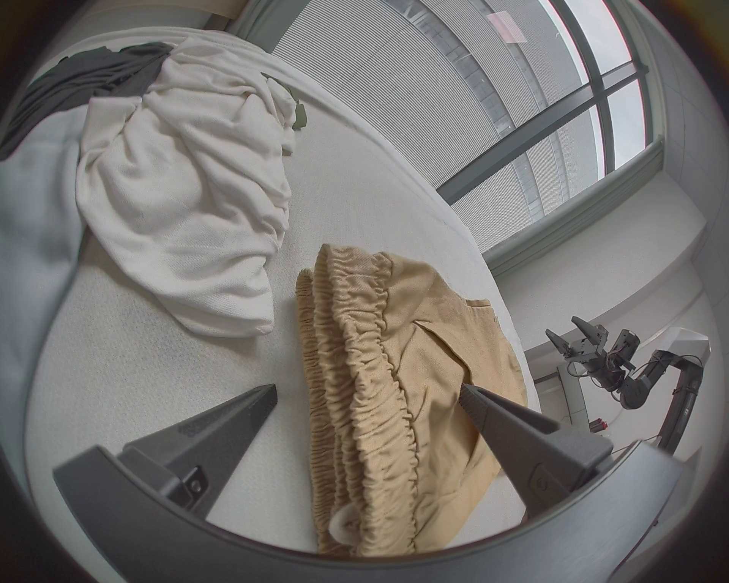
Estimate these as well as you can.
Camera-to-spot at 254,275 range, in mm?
86
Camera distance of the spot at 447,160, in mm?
1087
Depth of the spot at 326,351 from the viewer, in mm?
71
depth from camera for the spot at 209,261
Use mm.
74
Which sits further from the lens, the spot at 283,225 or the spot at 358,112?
spot at 358,112
